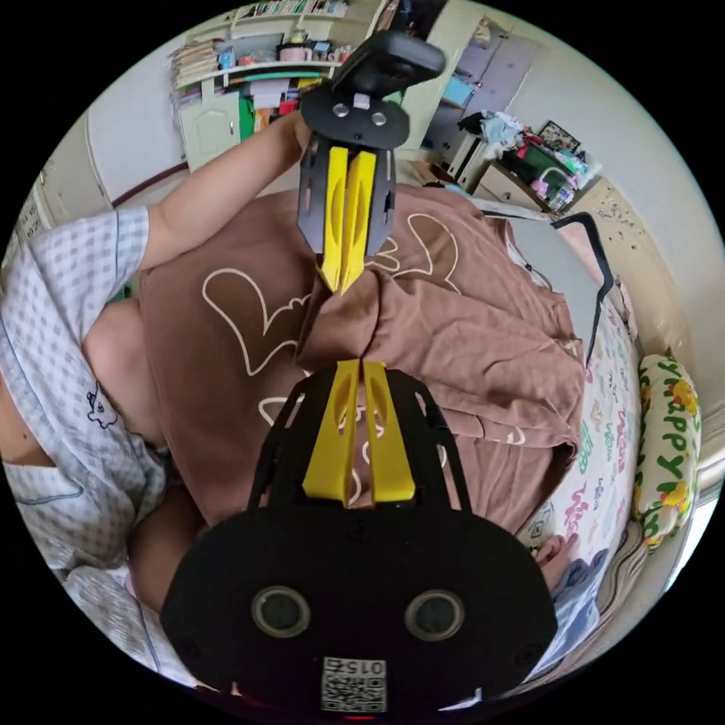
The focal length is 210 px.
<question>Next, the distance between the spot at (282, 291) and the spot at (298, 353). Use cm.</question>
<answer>7.9 cm</answer>
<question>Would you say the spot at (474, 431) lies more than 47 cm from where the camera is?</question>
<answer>no</answer>
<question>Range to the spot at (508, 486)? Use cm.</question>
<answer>20.1 cm</answer>
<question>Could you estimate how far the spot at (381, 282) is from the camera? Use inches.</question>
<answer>9.0 in</answer>
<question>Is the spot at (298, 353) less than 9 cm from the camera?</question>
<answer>no</answer>
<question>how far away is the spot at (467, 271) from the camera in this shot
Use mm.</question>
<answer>309 mm</answer>
